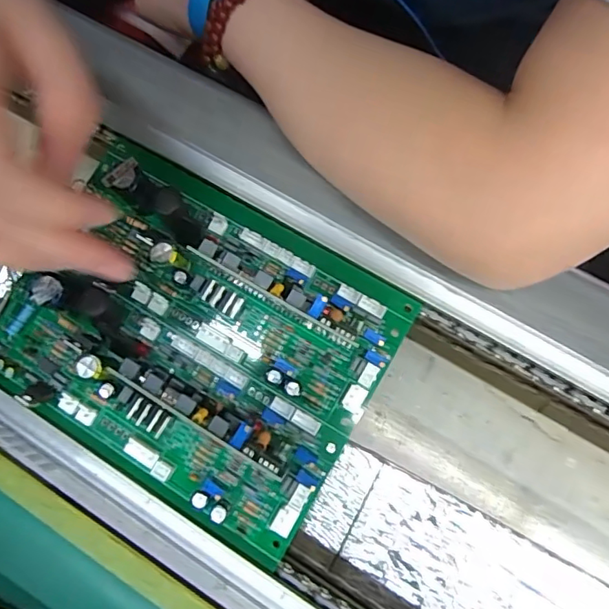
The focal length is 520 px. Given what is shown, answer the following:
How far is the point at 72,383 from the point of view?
0.799 ft

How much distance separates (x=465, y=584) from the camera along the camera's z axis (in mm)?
306

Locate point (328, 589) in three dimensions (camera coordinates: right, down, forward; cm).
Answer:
(1.0, 12.4, 22.9)

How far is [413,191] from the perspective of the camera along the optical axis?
0.646 feet

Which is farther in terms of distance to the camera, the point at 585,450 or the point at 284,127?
the point at 585,450

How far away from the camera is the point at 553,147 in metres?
0.17

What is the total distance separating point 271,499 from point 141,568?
5.9 centimetres

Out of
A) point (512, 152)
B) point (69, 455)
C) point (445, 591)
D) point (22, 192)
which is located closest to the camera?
point (22, 192)

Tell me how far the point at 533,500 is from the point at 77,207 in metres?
0.30

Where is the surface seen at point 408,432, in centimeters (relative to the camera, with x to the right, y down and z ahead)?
(6.6, 8.1, 33.3)

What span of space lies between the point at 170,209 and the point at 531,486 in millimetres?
269

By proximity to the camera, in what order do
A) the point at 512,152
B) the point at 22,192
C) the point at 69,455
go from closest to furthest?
the point at 22,192
the point at 512,152
the point at 69,455

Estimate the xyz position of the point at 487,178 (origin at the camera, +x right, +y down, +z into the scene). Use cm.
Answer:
(6.4, -4.4, 17.9)

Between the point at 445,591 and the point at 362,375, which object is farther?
the point at 445,591

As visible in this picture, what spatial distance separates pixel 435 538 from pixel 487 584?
0.121ft

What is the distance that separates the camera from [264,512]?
0.756 ft

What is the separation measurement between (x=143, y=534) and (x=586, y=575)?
0.25 metres

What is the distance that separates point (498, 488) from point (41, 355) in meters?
0.27

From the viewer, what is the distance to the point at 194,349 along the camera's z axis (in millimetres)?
242

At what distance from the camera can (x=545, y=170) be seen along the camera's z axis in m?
0.17

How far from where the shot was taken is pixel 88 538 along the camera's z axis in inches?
8.57

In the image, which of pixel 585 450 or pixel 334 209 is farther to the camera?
pixel 585 450

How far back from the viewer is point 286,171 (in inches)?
9.84
